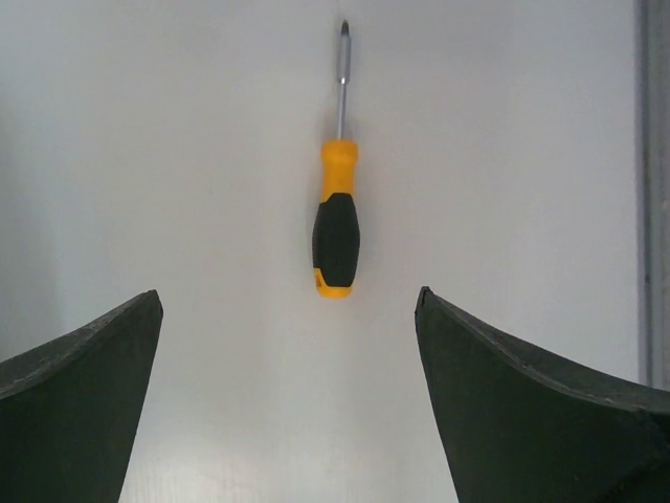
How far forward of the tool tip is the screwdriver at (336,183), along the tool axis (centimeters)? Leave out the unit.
14.5

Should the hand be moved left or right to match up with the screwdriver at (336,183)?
right

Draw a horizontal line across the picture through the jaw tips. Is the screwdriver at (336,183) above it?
yes

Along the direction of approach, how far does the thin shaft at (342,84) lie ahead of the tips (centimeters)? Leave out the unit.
21.4

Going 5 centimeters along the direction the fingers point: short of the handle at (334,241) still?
yes

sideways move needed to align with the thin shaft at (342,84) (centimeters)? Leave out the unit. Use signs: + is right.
3.9

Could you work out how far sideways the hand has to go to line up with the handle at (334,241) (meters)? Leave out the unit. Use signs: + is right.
0.030

